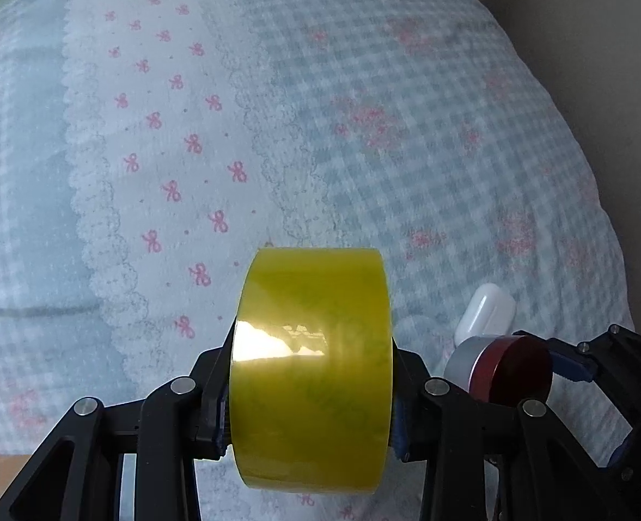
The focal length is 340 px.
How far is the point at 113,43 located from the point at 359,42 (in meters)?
0.224

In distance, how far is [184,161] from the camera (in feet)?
0.697

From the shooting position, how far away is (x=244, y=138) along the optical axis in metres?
0.222

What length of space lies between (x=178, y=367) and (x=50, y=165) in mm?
184

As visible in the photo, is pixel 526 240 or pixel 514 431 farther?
pixel 526 240

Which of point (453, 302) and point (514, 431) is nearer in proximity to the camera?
point (514, 431)

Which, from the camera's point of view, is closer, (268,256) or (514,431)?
(514,431)

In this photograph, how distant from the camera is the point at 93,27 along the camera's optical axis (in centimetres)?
20.6

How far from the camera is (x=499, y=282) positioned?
0.802 feet

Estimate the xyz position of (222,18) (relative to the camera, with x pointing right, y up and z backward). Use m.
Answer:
(-0.086, 0.212, -0.230)

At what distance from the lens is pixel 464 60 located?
0.273 m

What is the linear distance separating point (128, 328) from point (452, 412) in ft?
0.660

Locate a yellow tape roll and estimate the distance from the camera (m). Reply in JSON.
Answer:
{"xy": [311, 374], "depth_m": 0.080}

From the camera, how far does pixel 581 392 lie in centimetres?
24.6

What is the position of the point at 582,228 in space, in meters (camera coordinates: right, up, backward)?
(0.276, 0.028, -0.271)

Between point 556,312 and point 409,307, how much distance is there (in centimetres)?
15.5

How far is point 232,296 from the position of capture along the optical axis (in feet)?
0.689

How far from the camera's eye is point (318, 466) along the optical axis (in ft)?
0.264
